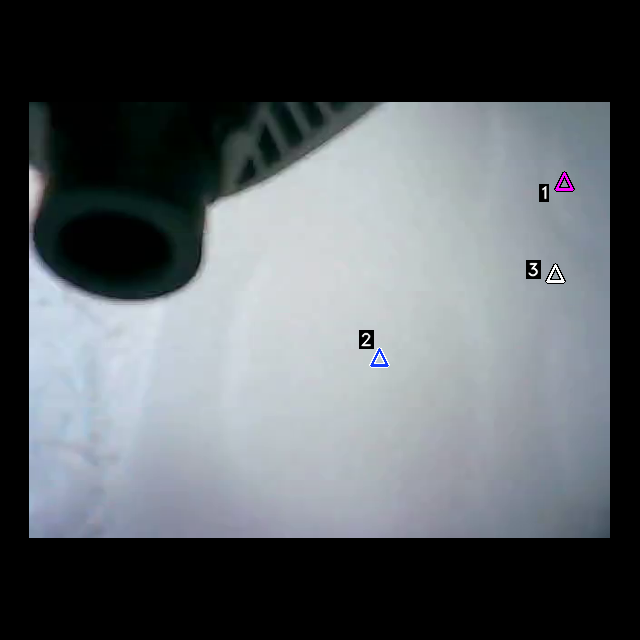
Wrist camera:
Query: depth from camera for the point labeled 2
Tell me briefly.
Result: Seen from the camera, the point labeled 2 lies at a depth of 21 centimetres.
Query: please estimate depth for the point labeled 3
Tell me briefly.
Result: From where the picture was taken, the point labeled 3 is about 18 centimetres away.
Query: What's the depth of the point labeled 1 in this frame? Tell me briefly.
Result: The camera sees the point labeled 1 at a depth of 17 centimetres.
